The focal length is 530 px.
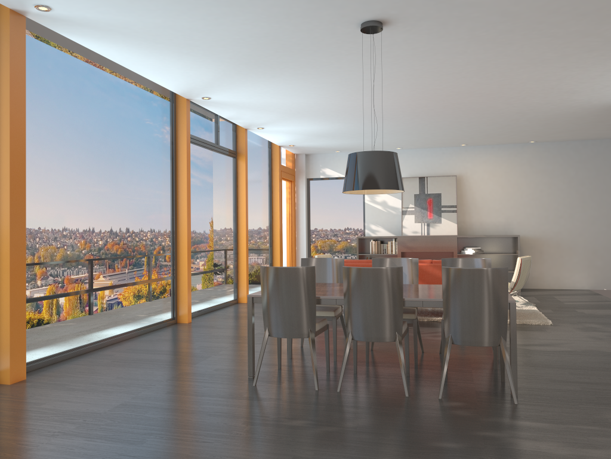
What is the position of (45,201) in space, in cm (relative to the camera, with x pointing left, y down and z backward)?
(250, -22, -507)

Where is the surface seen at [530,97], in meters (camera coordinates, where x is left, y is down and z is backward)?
(-3.22, -1.82, -7.59)

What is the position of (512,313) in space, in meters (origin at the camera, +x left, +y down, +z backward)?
(-1.55, 0.66, -3.97)

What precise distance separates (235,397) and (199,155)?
197 inches

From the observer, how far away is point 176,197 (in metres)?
7.45

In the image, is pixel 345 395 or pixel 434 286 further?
pixel 434 286

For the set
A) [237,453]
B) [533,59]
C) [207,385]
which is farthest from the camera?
[533,59]

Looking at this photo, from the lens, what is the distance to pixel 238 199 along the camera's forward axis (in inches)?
377

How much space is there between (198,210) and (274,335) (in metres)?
4.24

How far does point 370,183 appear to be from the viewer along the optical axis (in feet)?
15.1

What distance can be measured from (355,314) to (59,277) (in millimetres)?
3047

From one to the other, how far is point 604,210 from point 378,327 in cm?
908

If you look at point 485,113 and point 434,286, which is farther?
point 485,113

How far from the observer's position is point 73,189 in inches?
215

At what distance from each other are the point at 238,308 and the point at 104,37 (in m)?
4.94

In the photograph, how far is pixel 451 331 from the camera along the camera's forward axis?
3985 millimetres

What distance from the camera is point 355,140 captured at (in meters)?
10.9

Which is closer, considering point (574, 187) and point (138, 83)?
point (138, 83)

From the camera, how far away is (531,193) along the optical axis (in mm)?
11446

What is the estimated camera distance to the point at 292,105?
7902 mm

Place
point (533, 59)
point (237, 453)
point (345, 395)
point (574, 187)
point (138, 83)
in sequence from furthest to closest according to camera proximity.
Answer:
point (574, 187) > point (138, 83) > point (533, 59) > point (345, 395) > point (237, 453)

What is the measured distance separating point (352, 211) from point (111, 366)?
8.28m

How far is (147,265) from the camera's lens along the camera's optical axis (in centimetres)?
678
